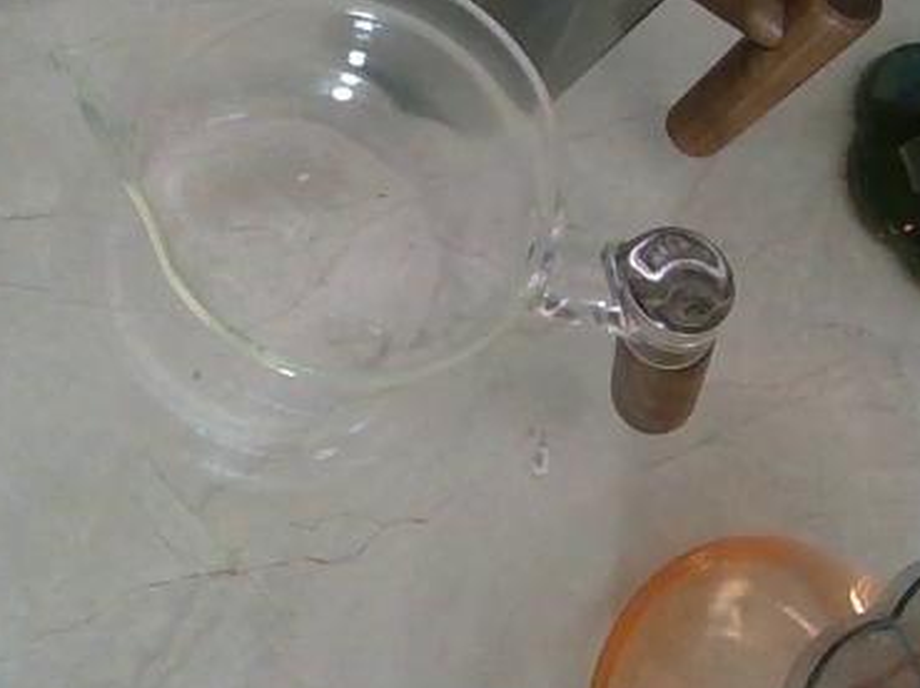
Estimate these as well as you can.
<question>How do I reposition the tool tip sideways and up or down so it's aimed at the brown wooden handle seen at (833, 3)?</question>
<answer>Right by 92 mm; up by 15 mm</answer>
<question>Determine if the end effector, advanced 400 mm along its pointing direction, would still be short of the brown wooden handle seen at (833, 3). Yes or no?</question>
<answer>No</answer>
